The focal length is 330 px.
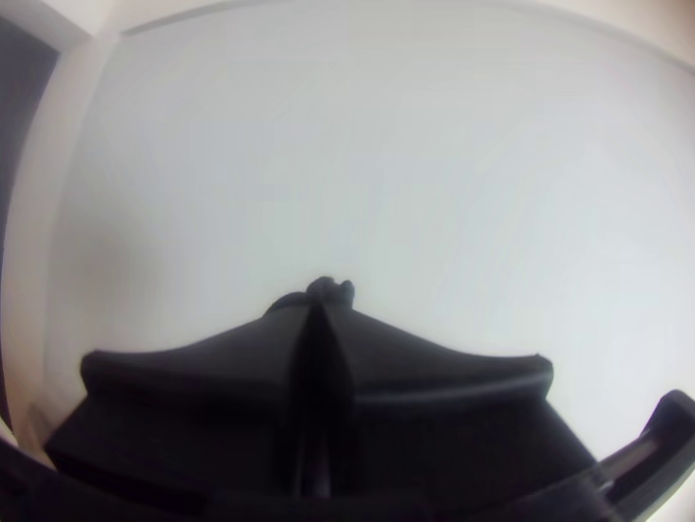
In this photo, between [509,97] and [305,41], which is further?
[305,41]

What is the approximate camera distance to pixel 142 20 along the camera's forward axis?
2.219 feet

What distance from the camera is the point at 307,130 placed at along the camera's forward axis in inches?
21.76

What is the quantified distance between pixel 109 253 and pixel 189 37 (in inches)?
22.78

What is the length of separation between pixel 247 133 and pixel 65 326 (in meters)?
0.762

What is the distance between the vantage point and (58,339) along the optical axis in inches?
27.09

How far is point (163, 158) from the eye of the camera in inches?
24.33

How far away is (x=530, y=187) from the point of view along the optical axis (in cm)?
47.6

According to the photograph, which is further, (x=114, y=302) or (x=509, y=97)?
(x=114, y=302)

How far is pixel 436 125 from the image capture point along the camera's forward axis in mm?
508

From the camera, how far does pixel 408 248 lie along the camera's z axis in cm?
51.4

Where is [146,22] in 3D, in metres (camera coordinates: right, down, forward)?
(-0.604, -0.709, 0.670)

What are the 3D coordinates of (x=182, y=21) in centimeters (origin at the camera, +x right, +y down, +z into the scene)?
(-43.4, -63.1, 63.3)

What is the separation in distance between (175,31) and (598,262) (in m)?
1.096

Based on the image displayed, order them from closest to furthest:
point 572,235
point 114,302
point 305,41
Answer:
point 572,235 < point 305,41 < point 114,302

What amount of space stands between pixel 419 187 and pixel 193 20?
0.723m

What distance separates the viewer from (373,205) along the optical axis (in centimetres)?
52.7

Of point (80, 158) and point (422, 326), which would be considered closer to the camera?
point (422, 326)

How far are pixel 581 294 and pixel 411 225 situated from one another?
1.057 feet

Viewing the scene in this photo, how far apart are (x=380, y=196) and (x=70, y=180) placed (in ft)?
2.900

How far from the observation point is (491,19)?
0.485 metres

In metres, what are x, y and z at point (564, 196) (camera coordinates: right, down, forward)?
(0.367, -0.095, 0.464)

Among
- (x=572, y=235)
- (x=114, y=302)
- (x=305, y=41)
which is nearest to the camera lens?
(x=572, y=235)
